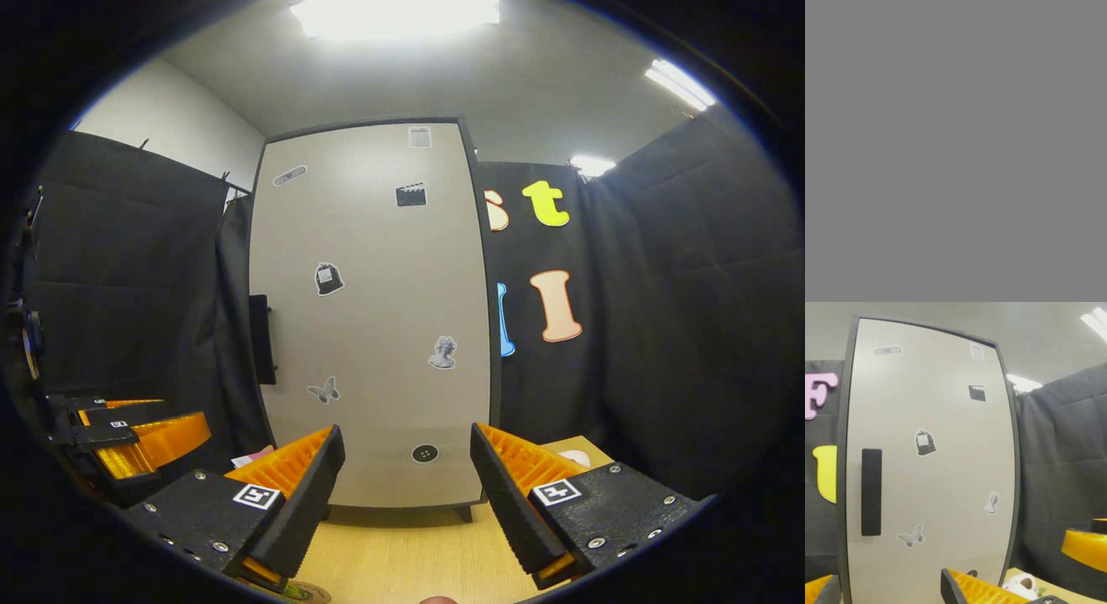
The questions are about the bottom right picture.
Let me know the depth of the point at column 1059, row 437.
117.5 centimeters.
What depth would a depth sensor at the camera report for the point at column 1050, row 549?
103.8 centimeters.
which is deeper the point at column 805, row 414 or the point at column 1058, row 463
The point at column 1058, row 463.
